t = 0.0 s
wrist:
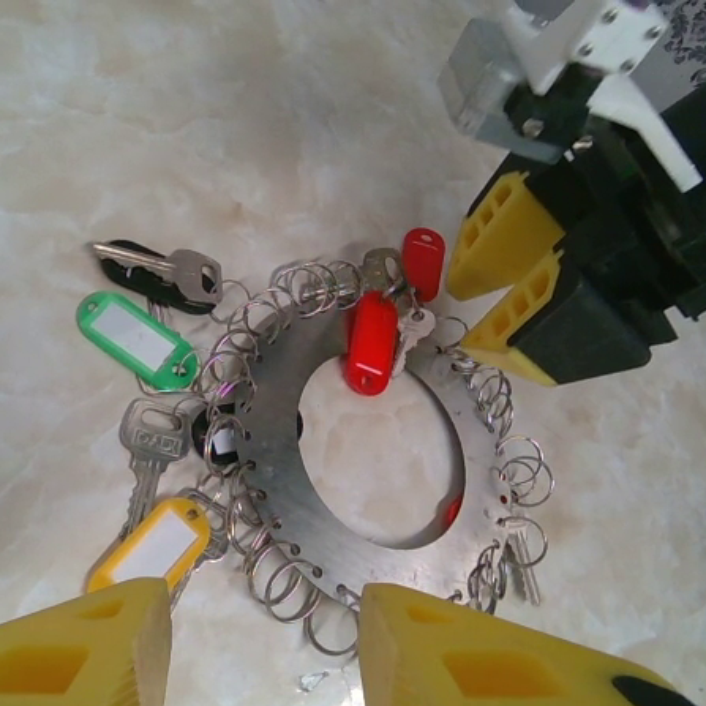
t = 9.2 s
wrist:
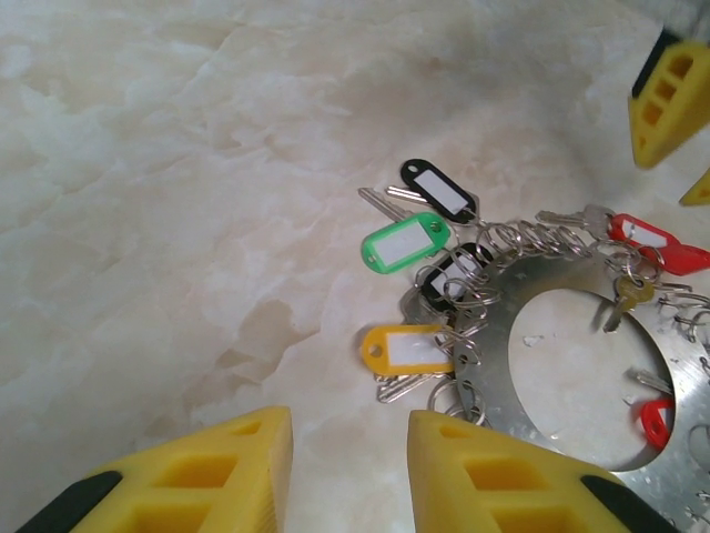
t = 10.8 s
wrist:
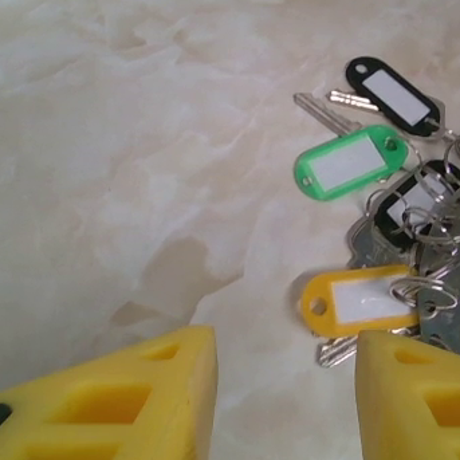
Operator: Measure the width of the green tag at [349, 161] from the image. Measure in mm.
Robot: About 23mm, judging by the image.
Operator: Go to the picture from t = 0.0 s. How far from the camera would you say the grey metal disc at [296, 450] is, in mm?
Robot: Roughly 244mm.
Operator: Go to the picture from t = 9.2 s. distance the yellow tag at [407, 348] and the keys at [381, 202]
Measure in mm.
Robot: It comes to 80mm.
